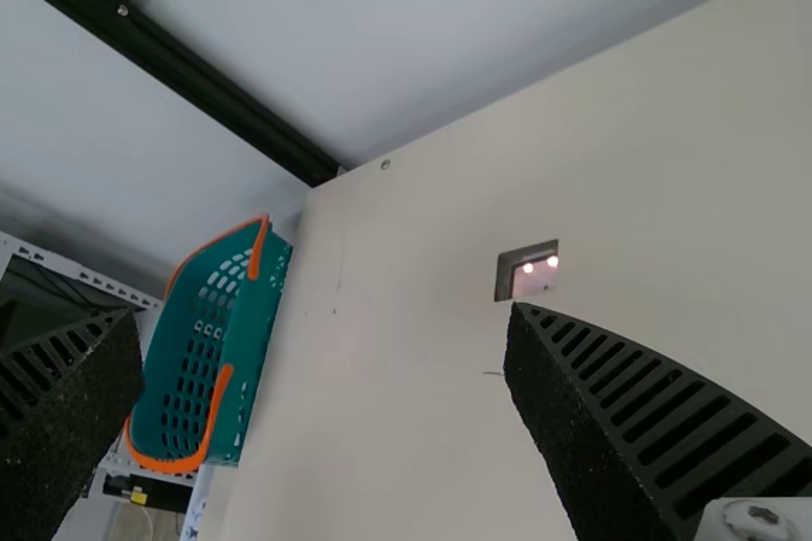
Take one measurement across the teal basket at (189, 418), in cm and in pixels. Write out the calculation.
Actual size ≈ 38.7 cm
Edge pixels: (172, 474), (248, 222)
Size in the image = √((248 − 172)² + (474 − 222)²) = 263 px
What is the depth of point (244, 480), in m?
0.696
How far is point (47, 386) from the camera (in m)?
0.088
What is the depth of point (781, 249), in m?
0.359
